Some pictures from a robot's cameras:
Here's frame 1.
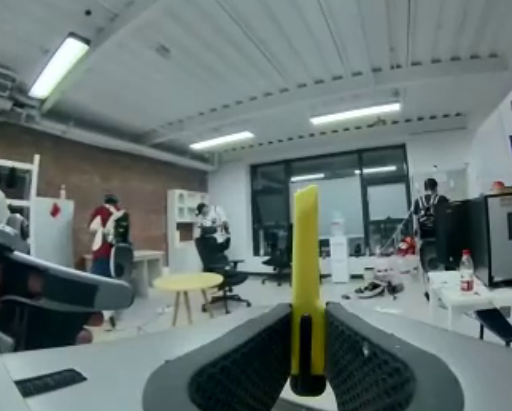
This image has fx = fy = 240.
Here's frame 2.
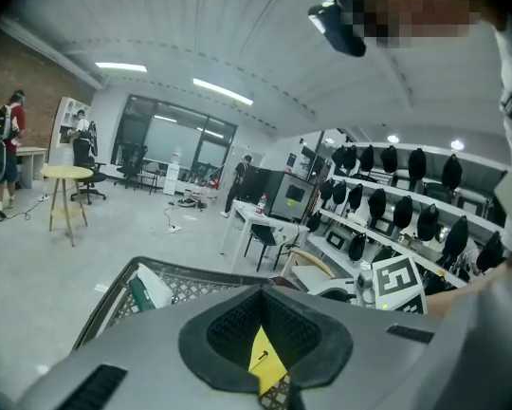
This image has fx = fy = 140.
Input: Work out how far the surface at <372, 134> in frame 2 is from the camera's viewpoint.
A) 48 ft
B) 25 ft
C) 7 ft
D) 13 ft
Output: D) 13 ft
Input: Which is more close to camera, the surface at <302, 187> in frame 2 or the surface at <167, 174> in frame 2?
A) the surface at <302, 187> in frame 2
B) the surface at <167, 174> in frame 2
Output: A) the surface at <302, 187> in frame 2
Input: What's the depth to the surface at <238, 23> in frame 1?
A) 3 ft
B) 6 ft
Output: B) 6 ft
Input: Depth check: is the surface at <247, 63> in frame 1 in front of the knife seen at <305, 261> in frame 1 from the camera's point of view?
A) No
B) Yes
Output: A) No
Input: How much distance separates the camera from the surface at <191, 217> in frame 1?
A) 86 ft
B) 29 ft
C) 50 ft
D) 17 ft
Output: D) 17 ft
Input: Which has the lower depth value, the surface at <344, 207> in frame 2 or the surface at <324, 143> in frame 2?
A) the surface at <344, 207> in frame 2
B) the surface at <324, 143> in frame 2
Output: A) the surface at <344, 207> in frame 2
